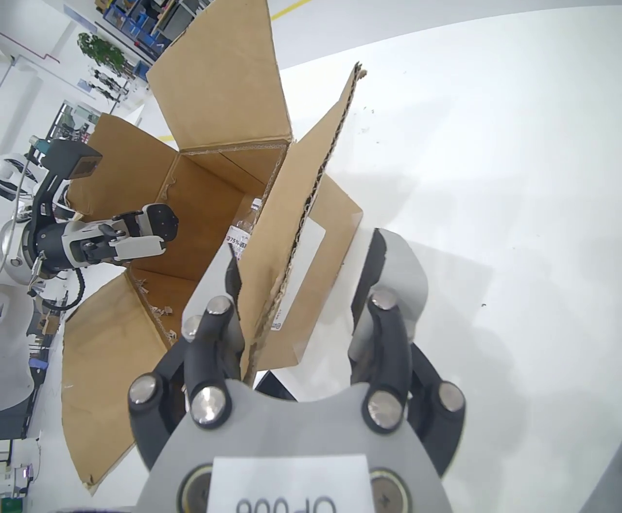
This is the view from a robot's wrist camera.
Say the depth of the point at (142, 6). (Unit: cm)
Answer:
395.8 cm.
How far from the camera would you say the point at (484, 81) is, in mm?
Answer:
269 mm.
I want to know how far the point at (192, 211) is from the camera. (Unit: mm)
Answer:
428 mm.
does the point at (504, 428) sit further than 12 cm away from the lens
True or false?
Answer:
True.
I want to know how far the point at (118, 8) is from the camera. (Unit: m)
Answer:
4.012 m.
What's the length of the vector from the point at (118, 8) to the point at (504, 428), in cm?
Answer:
729.6 cm.
